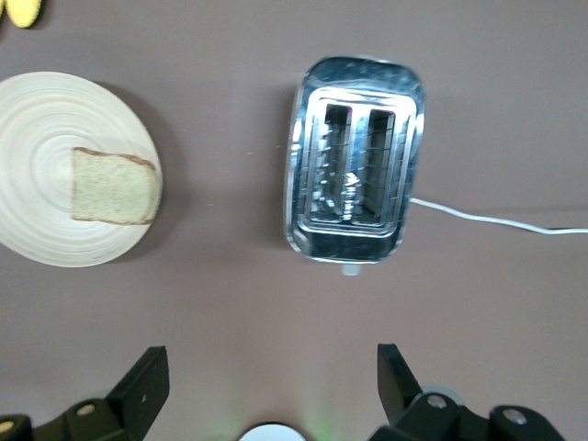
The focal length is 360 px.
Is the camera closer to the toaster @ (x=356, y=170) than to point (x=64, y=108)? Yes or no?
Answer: Yes.
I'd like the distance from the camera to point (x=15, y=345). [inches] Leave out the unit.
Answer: 25.4
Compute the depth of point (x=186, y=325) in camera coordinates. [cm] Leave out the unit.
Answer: 65.4
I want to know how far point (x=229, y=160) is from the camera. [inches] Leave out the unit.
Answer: 23.4
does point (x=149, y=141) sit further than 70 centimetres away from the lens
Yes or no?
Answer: No.
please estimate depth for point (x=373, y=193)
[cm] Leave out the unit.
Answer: 48.6
